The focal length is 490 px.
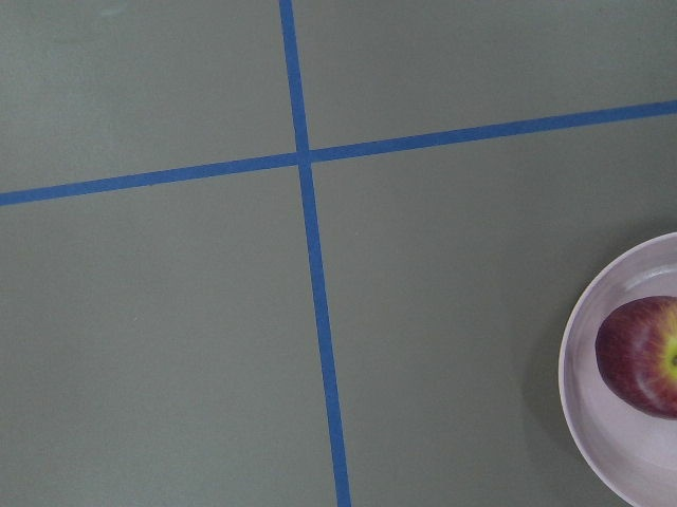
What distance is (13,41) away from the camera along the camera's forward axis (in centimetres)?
40.6

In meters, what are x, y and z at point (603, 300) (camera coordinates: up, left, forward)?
(-0.032, -0.188, 0.348)

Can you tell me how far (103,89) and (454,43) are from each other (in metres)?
0.282

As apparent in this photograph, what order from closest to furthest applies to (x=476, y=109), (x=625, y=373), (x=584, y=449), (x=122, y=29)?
(x=625, y=373) → (x=584, y=449) → (x=476, y=109) → (x=122, y=29)

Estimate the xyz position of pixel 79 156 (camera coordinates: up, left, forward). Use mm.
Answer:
(80, 209, 396)

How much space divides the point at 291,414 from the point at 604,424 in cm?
22.6

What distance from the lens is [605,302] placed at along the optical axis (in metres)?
0.349

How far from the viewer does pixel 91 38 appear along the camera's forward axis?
401 mm

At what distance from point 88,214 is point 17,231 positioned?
0.061 metres

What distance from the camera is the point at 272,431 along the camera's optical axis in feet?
1.222

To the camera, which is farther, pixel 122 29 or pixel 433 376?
pixel 122 29

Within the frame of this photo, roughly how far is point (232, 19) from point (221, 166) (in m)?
0.119

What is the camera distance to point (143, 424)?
381 mm

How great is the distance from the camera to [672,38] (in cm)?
36.4

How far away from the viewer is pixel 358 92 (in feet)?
1.250

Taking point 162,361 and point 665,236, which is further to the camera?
point 162,361

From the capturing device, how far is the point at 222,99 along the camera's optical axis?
38.9cm

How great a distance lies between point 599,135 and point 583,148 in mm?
15

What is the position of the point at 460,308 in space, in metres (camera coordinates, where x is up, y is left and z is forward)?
(-0.040, -0.091, 0.366)

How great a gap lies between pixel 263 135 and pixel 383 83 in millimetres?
101

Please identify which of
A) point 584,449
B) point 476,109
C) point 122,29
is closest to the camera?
point 584,449

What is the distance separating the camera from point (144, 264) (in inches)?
15.23

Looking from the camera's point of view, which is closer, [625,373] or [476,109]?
[625,373]
